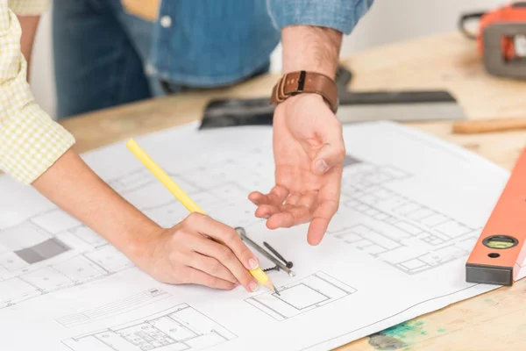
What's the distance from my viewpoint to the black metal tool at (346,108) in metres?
approx. 1.42 m
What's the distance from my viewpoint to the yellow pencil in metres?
approx. 1.10 m
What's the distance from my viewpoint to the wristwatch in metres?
approx. 1.21 m
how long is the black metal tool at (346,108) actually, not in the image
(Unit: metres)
approx. 0.29 m
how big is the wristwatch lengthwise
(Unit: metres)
approx. 0.06 m
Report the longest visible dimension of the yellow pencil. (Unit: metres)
approx. 0.19 m
